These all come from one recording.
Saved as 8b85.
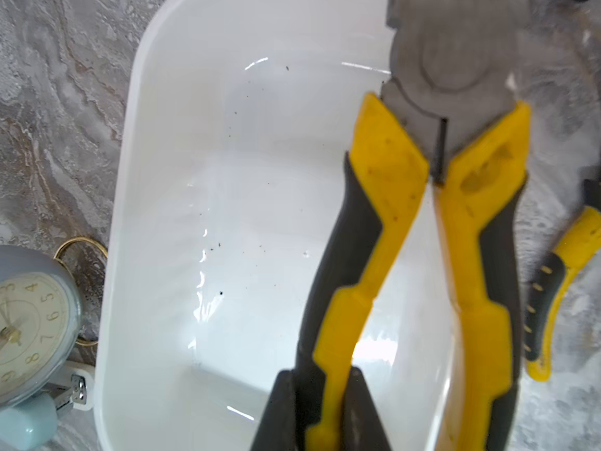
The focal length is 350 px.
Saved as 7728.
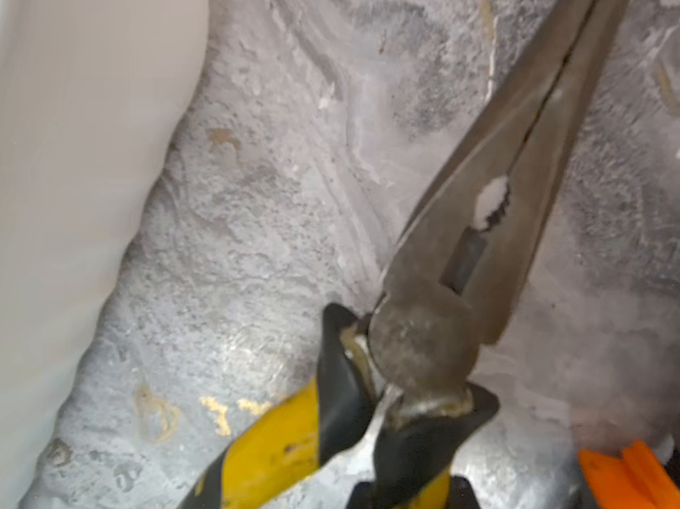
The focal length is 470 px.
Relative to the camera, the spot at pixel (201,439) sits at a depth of 14 cm.
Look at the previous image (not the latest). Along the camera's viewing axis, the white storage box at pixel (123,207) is 17 cm out.
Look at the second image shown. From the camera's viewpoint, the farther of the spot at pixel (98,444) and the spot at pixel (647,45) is the spot at pixel (98,444).
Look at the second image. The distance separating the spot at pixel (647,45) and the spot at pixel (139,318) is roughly 14 cm.
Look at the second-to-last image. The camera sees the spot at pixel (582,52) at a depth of 16 cm.
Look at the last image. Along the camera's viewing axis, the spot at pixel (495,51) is 10 cm out.
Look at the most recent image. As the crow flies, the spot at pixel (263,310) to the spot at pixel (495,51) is 8 cm.
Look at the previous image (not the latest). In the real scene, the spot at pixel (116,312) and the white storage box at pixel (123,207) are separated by 5 cm, point to point.
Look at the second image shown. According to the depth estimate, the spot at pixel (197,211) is 13 cm from the camera.
